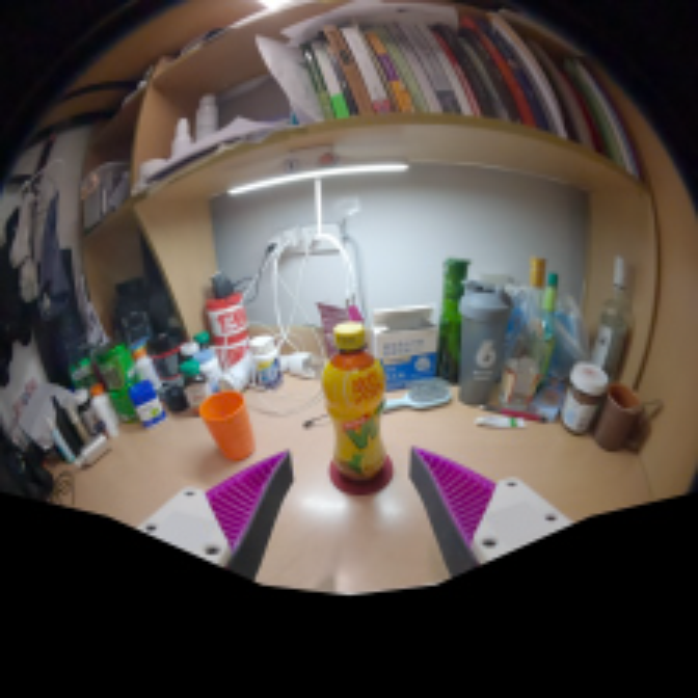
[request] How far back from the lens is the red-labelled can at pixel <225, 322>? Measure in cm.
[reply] 60.9 cm
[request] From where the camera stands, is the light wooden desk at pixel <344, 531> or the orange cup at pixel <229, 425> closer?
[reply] the light wooden desk
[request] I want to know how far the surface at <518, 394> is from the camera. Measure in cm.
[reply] 41.9 cm
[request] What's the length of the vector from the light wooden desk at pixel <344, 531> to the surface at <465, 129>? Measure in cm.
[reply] 51.3 cm
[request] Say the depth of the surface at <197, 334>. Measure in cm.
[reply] 60.5 cm
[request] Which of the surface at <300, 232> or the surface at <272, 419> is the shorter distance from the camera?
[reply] the surface at <272, 419>
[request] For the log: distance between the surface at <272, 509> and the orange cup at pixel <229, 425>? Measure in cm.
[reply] 27.9 cm
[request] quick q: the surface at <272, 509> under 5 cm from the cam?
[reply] no
